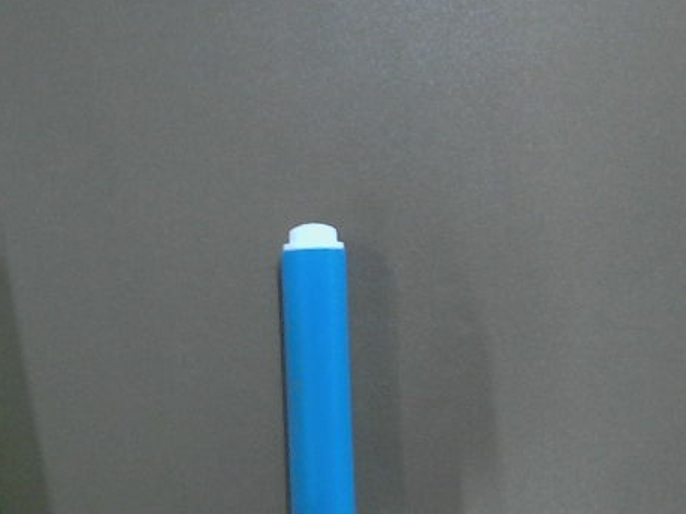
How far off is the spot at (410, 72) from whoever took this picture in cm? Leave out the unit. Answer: 17.4
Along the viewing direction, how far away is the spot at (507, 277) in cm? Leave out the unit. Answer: 17.3
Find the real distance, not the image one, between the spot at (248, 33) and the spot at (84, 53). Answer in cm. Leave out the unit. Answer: 4.2
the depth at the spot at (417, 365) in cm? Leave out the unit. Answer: 17.1
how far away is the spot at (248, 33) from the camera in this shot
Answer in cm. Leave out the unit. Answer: 17.3
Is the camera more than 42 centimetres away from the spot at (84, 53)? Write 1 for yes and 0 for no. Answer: 0
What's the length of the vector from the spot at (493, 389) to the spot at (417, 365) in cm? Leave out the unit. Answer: 2.0
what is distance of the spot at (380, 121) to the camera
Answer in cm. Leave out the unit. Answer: 17.3
